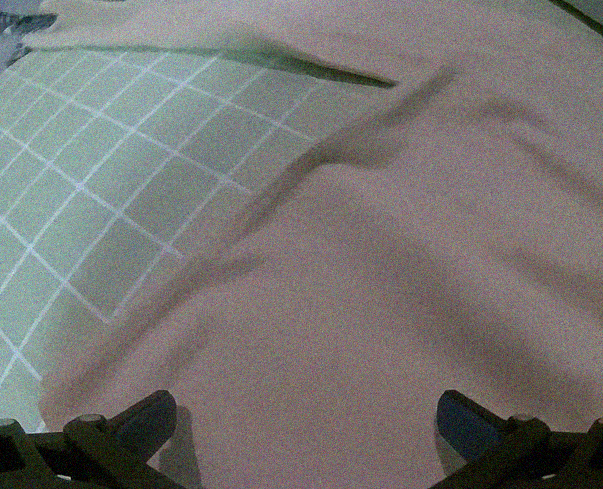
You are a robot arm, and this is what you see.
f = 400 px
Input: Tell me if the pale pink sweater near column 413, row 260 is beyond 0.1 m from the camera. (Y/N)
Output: Y.
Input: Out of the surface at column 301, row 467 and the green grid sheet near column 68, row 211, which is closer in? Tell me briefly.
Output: The surface at column 301, row 467, it seems.
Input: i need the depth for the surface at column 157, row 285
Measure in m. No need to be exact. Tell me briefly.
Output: About 0.18 m from the camera.
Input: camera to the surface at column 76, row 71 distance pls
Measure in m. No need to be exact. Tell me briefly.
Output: 0.26 m.
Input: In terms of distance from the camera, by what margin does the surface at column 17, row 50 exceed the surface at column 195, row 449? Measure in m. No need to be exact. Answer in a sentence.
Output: My estimate is 0.14 m.
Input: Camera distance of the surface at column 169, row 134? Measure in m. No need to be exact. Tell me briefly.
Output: Looks like 0.22 m.
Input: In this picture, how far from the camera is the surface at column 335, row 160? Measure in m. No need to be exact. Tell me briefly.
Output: About 0.21 m.
